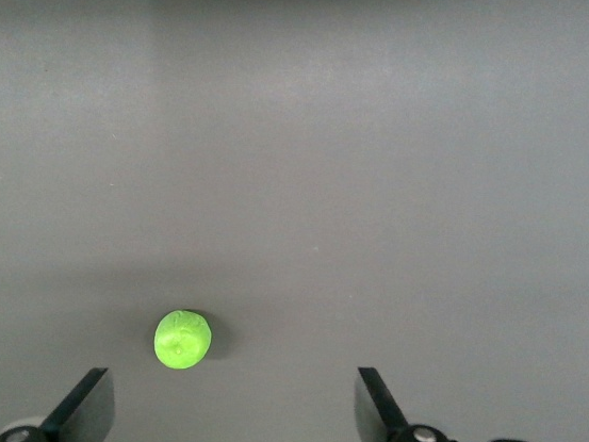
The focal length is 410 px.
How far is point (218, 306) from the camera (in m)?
0.592
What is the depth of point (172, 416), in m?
0.635
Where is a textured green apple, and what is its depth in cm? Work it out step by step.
Pixel: (182, 339)
Endpoints: (168, 366), (195, 313)
Size in pixels = sqrt((195 - 168)^2 + (366 - 313)^2) = 59 px
Actual size ≈ 7.8 cm
Distance from the camera = focal length * actual size / size in pixels = 410 * 7.8 / 59 = 54.2 cm
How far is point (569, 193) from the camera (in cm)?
54.8
